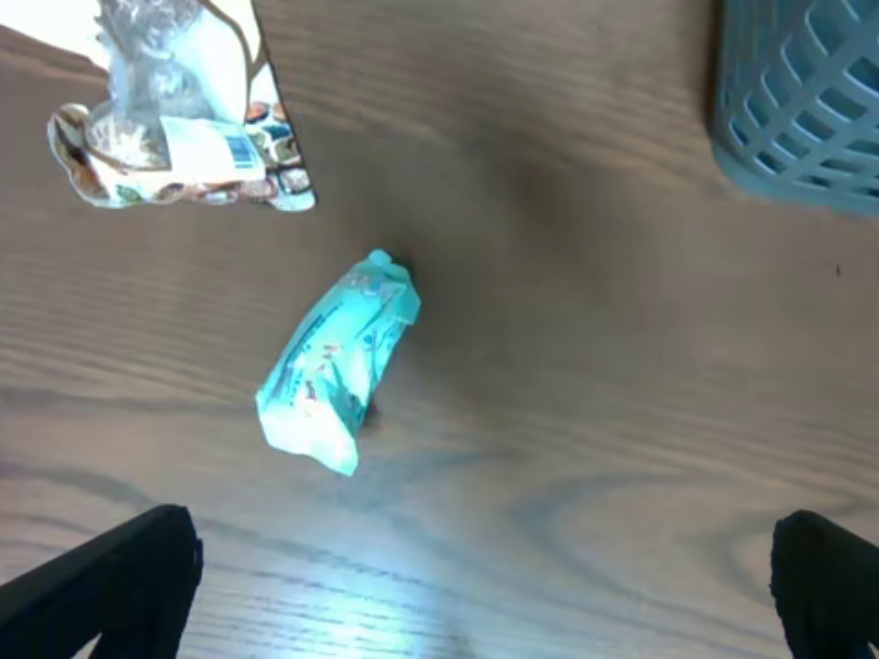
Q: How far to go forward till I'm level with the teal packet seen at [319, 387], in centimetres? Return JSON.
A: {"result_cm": 17.7}
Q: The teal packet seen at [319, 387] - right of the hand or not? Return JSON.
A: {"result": false}
